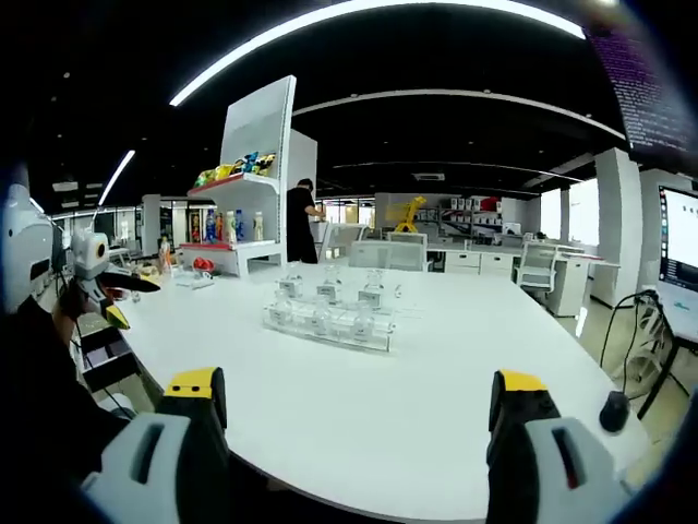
> Which object lies further away from the lens, pixel [213, 186] or pixel [166, 211]?
Of the two, pixel [213, 186] and pixel [166, 211], the farther is pixel [166, 211].
> Would pixel [310, 358] be more than 0.6 m from the camera in this shot? True or false?
false
> Work out which of pixel [348, 350] and pixel [245, 191] is closer to the camera.
Of pixel [348, 350] and pixel [245, 191], nearest the camera position is pixel [348, 350].
> What depth does the camera see pixel [303, 166] at?
The distance between the camera and pixel [303, 166] comes out to 3.51 m.
> how far away is pixel [480, 206] from the camera in this shot
Relative to the camera, pixel [480, 206] sits at a depth of 5.89 m.
> From pixel [310, 358], how far is pixel [480, 206]?
The distance separating pixel [310, 358] and pixel [480, 206] is roughly 6.81 m.
> Estimate, in the real 3D scene, the distance from pixel [303, 166] to pixel [348, 350].
The straight-line distance between pixel [303, 166] and pixel [348, 350] is 3.64 m.
